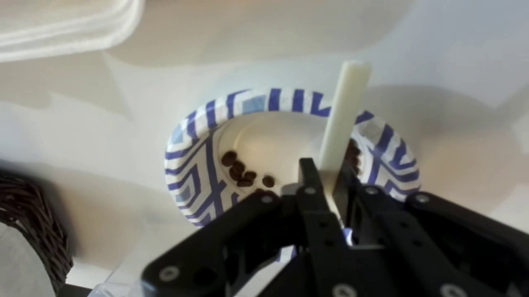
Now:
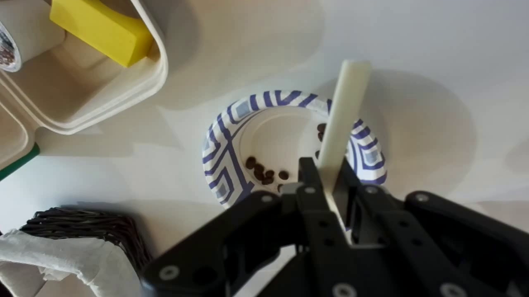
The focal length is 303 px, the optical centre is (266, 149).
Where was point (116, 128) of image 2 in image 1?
[24, 64]
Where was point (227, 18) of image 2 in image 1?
out of view
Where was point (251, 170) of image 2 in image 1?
[227, 167]
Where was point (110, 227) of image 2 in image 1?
[3, 198]
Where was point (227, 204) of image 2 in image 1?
[189, 210]
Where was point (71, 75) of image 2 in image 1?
out of view
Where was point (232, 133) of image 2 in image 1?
[217, 127]
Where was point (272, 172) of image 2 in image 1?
[254, 174]
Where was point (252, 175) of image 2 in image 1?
[226, 173]
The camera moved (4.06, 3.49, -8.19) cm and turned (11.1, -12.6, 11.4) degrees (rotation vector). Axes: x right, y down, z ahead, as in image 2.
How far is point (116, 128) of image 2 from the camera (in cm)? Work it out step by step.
Same point in image 1: (24, 64)
Lens distortion: small
Corrected for the turn = (24, 64) rotated by (-11.1, 12.6, -11.4) degrees = (117, 167)
Shift in y = 167 − 128 = 39 px
Pixels from centre = 167 − 149 = 18 px
Depth = (focal length × move down − pixels from centre × move ahead) ÷ shift = (303 × 3.49 − 18 × (-8.19)) ÷ 39 = (1057.47 − (-147.42)) ÷ 39 = 1204.89 ÷ 39 = 30.9 cm
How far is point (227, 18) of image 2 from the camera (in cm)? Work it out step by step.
Same point in image 1: out of view, so can't triangulate
Depth ≈ 22.4 cm
